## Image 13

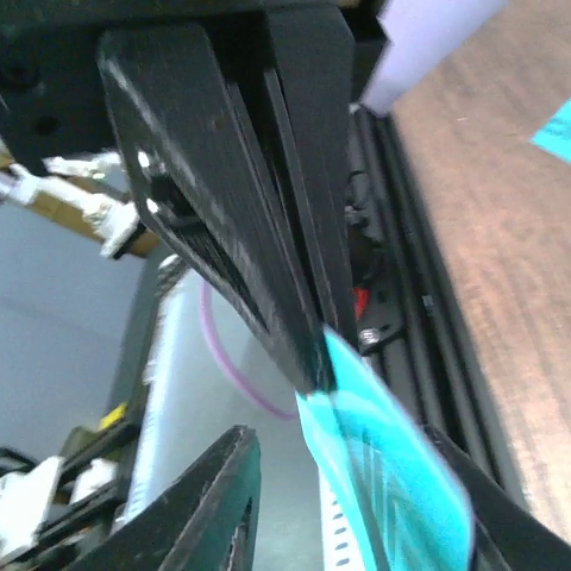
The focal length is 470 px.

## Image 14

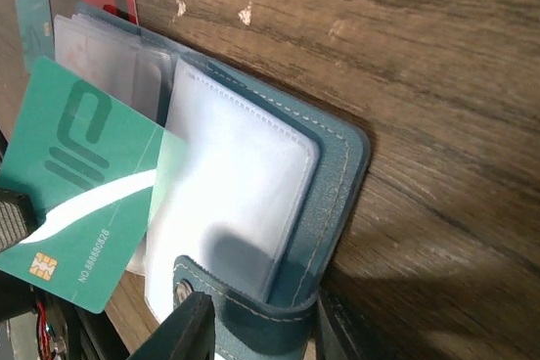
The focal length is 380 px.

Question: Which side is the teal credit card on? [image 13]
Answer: right

